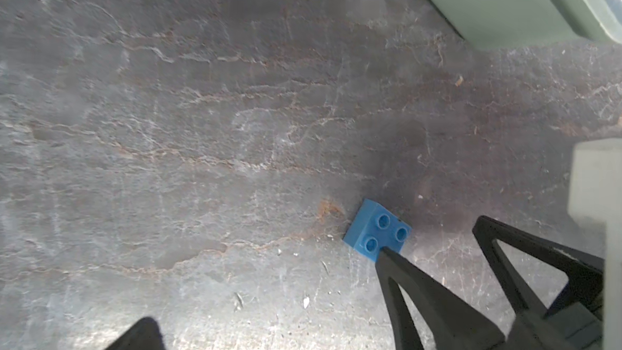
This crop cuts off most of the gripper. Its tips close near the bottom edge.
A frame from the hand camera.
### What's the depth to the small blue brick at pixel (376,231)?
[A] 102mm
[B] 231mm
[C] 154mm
B

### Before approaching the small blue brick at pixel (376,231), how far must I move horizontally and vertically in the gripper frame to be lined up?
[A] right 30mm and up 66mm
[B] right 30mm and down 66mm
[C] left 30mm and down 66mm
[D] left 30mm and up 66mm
B

